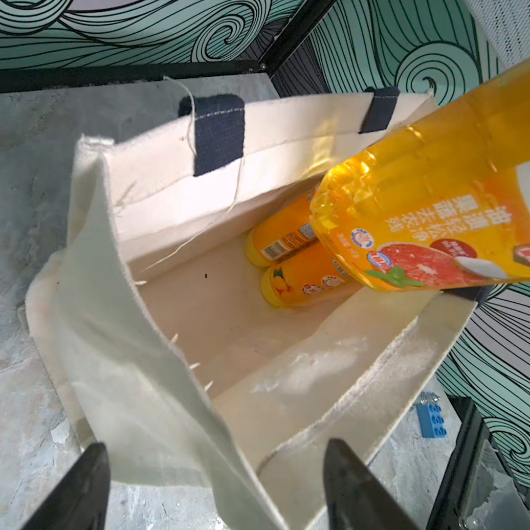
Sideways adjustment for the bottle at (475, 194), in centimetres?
Right: 12.6 cm
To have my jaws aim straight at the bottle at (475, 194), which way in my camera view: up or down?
Up
